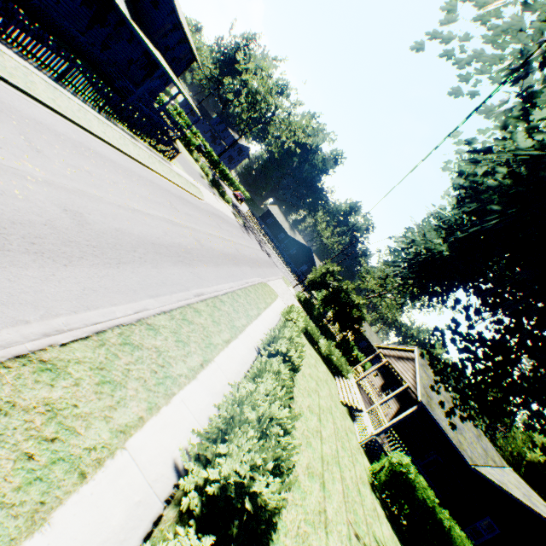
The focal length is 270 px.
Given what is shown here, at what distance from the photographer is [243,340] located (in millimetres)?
11219

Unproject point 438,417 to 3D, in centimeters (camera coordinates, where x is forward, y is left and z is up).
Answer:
(1565, -951, -829)

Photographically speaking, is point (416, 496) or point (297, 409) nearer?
point (297, 409)

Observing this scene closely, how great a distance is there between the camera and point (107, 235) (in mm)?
7898

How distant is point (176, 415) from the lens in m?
5.62

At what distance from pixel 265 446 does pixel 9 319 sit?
4849 millimetres

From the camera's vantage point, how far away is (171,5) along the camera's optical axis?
23312mm

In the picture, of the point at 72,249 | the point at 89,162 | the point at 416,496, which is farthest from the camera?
the point at 416,496

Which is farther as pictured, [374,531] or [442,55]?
[374,531]

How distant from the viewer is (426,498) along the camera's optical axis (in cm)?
1263

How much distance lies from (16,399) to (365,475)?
15.5 metres

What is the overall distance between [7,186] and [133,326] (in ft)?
13.1

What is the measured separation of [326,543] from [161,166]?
20.6m

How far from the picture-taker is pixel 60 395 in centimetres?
399

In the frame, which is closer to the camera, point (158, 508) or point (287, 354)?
point (158, 508)

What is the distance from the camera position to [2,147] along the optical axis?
21.3 feet

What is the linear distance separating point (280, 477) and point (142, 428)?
2777 millimetres

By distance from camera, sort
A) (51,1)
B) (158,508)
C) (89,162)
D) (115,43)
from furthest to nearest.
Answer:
(115,43), (51,1), (89,162), (158,508)

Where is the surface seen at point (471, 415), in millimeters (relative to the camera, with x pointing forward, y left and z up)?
(7508, -5455, -3930)

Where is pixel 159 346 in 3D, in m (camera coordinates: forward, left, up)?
(6.52, 2.72, -1.76)

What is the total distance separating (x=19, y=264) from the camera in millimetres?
4902

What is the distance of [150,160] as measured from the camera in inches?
679

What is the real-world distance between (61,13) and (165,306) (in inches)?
878
